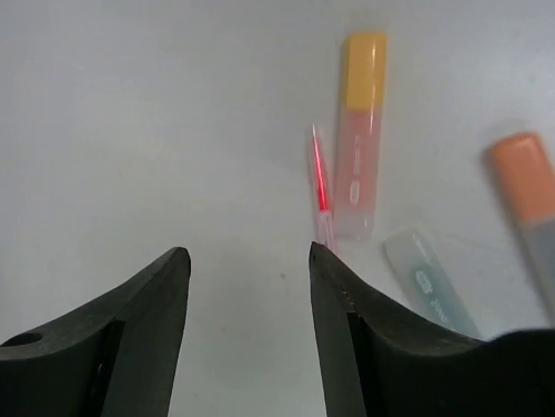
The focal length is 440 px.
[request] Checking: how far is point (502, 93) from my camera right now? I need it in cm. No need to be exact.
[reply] About 24 cm
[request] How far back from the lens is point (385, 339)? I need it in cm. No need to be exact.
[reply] About 7 cm
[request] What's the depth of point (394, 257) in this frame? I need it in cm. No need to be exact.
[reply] About 26 cm
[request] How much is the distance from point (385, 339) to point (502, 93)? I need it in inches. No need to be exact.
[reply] About 8 in
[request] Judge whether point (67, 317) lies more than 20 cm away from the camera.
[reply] Nope
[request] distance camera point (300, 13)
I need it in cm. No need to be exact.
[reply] About 27 cm
